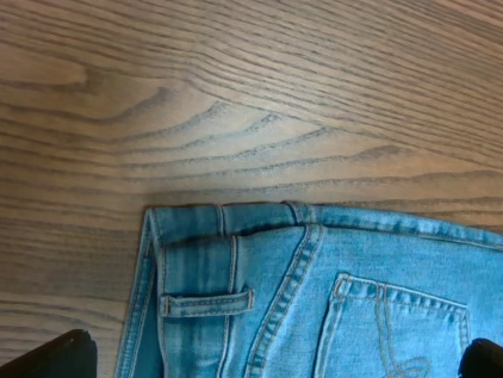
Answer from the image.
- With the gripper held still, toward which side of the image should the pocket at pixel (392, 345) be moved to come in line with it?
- left
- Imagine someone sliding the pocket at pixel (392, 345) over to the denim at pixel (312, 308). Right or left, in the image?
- left
